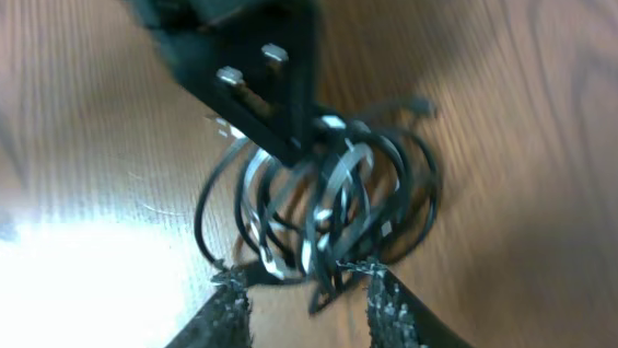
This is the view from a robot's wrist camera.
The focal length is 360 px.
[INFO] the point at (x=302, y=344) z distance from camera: 23.3 cm
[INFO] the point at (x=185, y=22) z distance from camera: 12.2 cm
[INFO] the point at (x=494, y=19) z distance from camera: 28.5 cm
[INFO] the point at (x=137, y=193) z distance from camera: 25.2 cm
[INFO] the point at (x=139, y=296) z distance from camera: 23.8 cm
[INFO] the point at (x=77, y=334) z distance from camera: 23.3 cm
